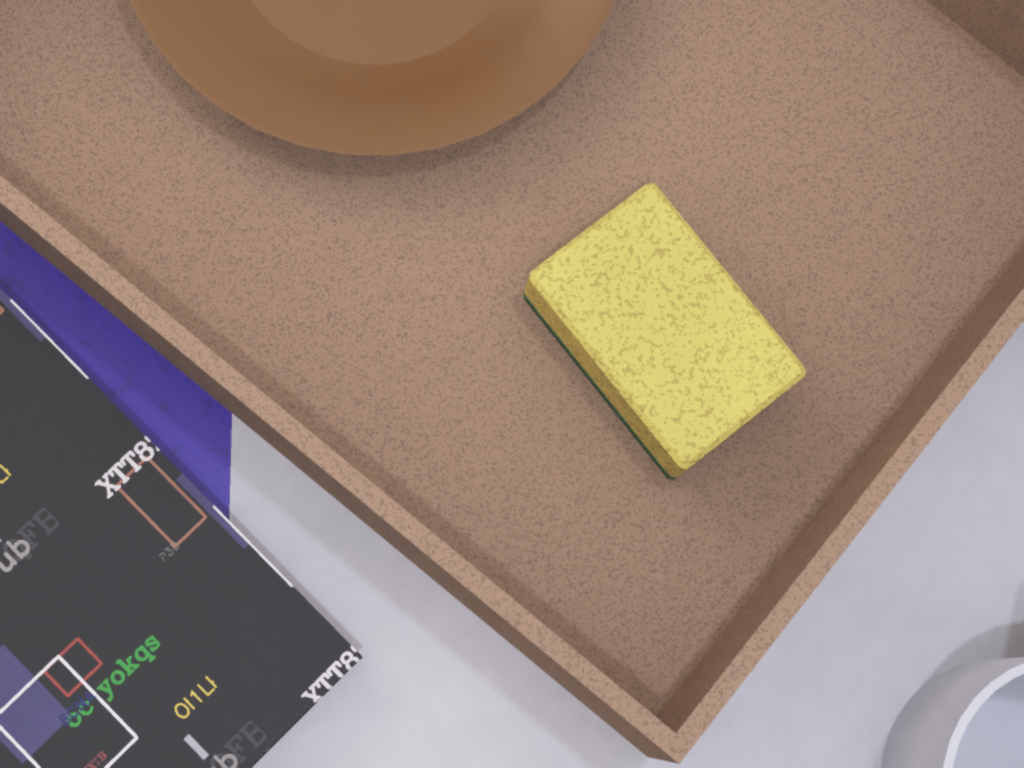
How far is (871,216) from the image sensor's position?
691 millimetres

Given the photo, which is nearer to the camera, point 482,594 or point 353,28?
point 482,594

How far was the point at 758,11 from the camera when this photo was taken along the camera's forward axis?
0.702 meters

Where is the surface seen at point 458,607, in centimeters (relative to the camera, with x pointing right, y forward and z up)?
(-1.9, 65.9, -8.1)

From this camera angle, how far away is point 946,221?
0.693 m

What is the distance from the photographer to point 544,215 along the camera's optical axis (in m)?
0.683

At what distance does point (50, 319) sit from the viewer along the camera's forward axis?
67.1 cm

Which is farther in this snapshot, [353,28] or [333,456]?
[353,28]

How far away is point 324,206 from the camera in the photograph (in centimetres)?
67.8

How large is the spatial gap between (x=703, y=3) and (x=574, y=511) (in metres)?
0.202

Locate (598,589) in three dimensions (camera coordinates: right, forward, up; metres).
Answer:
(0.031, 0.660, -0.074)

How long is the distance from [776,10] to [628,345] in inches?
6.15

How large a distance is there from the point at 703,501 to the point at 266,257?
0.604ft

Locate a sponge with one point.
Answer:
[661,330]

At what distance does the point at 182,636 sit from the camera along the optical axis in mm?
629

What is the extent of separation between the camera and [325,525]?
26.03 inches

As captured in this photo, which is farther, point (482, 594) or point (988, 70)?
point (988, 70)

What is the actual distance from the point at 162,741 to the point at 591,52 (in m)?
0.299
